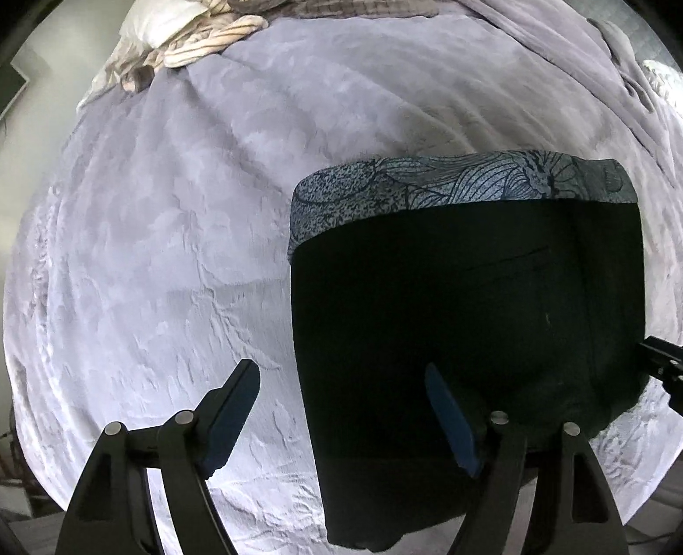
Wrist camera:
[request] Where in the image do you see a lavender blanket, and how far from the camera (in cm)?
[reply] column 173, row 255, 19.2cm
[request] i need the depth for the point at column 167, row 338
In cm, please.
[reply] 18.0
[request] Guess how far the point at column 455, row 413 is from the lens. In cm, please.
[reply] 7.4
